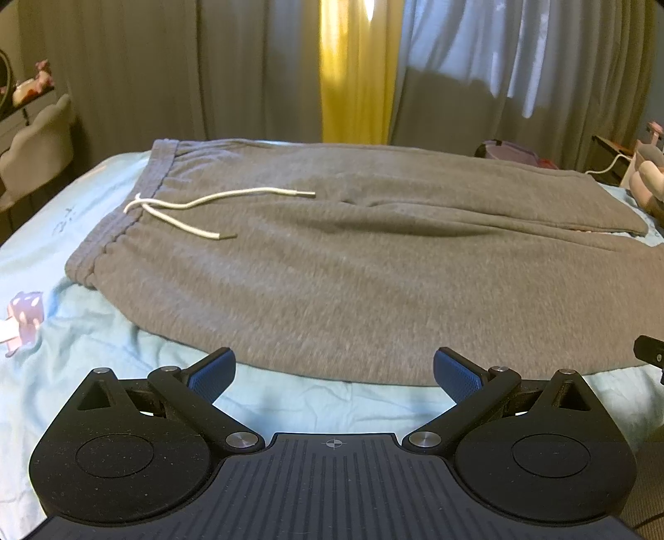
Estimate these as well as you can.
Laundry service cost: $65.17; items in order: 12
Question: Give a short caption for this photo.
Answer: Pants laid out on a bed

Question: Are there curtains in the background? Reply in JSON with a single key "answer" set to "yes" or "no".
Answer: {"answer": "yes"}

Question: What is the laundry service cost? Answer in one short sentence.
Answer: The laundry service cost is $65.17.

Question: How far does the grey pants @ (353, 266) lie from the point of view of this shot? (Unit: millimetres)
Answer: 302 millimeters

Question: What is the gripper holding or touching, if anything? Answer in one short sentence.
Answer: The gripper isn't holding anything.

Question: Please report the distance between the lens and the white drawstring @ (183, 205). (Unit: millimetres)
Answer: 346 millimeters

